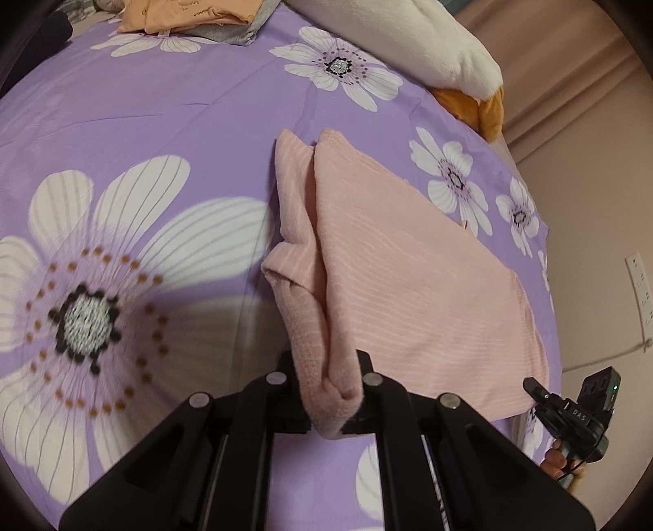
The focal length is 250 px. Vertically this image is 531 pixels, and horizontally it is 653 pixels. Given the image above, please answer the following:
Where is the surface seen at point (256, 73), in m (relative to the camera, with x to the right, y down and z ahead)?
(-0.093, -0.253, 0.245)

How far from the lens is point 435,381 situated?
16.9cm

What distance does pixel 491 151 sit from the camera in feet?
1.475

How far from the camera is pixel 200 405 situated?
6.4 cm

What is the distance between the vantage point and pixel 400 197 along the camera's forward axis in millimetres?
238

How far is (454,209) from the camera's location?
34.0 cm

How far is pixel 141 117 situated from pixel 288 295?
8.17 inches

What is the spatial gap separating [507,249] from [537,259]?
1.017ft

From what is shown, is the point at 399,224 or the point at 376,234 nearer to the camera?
the point at 376,234

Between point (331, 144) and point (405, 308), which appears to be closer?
point (405, 308)

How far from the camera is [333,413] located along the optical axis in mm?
71

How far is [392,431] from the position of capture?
57 millimetres

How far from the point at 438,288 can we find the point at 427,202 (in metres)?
0.108

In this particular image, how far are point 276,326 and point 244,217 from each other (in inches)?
3.00

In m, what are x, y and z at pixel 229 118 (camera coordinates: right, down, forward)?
(-0.092, -0.140, 0.193)

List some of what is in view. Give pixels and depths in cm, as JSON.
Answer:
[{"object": "purple floral bedspread", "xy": [163, 122], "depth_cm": 15.5}, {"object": "pink garment", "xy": [408, 278], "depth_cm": 19.4}]

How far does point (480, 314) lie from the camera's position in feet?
0.805

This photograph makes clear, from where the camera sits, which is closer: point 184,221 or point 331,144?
point 184,221
